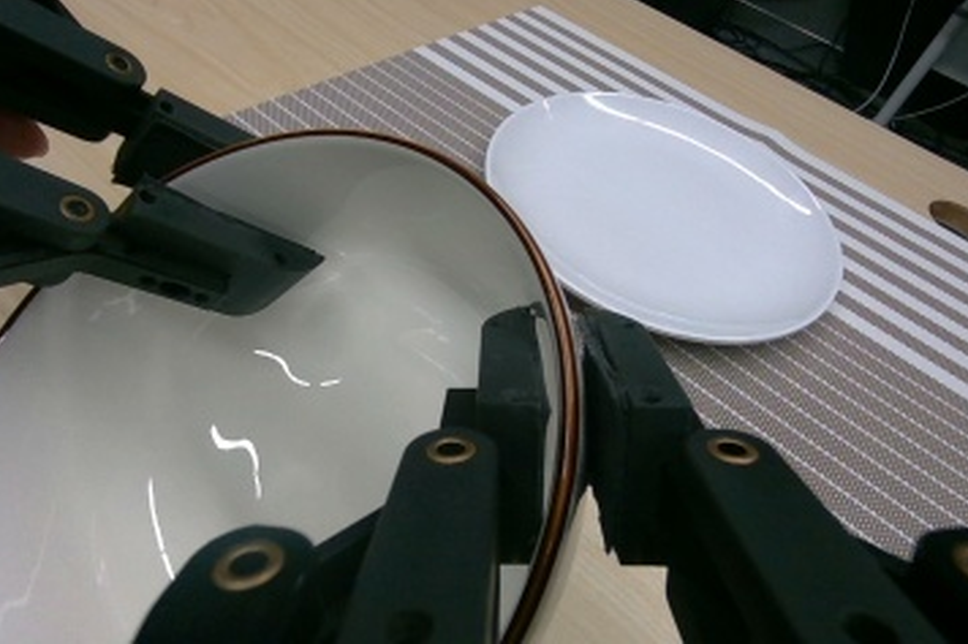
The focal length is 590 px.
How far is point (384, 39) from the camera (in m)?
0.41
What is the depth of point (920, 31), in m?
1.68
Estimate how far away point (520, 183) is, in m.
0.32
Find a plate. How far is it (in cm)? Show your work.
Location: (667, 213)
Endpoints: (494, 131), (832, 300)
Size in the image = √((832 − 494)² + (300 − 131)²) = 378 px
Actual size ≈ 20.0 cm
Distance from the camera = focal length × actual size / size in the image = 590 × 20.0 / 378 = 31.2 cm
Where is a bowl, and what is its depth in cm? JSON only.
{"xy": [270, 441], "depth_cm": 14.9}
